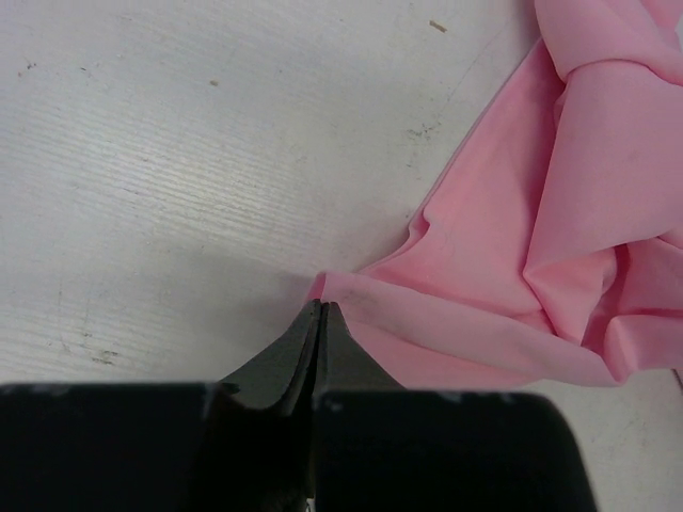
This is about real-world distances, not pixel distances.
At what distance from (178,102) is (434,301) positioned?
0.149 m

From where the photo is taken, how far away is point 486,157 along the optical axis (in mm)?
231

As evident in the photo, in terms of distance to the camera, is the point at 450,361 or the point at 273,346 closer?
the point at 273,346

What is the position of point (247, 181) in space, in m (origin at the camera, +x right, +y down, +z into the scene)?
(-0.043, -0.037, 0.195)

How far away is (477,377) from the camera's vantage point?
0.223 meters

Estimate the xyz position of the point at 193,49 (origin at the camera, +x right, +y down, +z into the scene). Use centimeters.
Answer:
(-6.5, -9.4, 18.6)

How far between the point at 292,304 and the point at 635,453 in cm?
26.0

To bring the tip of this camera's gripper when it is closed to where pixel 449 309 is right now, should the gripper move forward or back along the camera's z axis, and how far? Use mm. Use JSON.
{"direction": "forward", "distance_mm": 54}

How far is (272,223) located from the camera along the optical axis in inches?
7.87

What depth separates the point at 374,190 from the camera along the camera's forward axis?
21.5cm

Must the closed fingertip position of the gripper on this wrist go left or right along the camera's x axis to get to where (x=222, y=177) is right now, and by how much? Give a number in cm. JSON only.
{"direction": "left", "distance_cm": 4.8}

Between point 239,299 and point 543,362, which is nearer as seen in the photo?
point 239,299

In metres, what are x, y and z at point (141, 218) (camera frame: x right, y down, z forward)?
(-0.086, -0.019, 0.182)

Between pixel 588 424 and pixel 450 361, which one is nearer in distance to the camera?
pixel 450 361

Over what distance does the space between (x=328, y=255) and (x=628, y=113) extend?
161mm

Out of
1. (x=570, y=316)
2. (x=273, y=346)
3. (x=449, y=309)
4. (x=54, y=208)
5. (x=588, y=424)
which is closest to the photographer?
(x=273, y=346)

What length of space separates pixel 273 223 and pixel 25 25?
12.6cm

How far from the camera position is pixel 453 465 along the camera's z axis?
2.9cm

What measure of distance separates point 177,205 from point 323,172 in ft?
0.230

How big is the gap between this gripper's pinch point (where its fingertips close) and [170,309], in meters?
0.081

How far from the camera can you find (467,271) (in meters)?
0.220

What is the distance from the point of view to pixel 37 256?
0.171 meters

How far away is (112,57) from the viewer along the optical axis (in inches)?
6.94

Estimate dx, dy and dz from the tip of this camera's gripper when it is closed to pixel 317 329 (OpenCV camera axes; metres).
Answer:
(-0.001, 0.001, -0.036)

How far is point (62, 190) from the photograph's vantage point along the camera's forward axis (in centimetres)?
17.3

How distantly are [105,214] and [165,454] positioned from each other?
17.5 cm

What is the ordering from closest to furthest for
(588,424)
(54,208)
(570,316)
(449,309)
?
1. (54,208)
2. (449,309)
3. (570,316)
4. (588,424)
